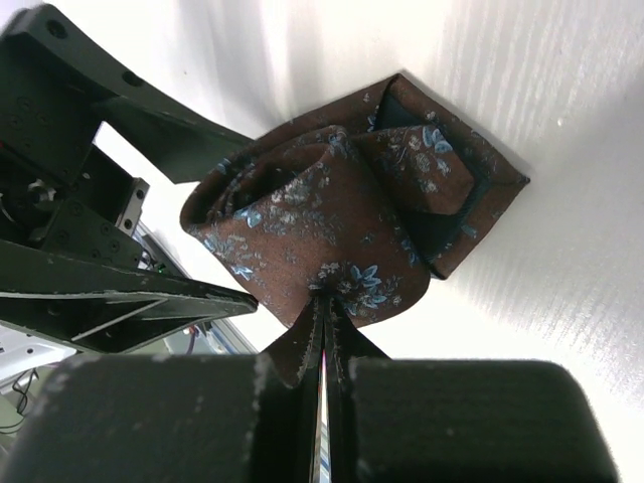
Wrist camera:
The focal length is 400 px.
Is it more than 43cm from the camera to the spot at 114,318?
no
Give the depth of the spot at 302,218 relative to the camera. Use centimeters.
13.0cm
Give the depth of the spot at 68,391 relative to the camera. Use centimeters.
3.4cm
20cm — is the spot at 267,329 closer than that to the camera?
no
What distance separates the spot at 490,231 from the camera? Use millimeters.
141mm
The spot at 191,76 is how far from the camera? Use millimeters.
282mm
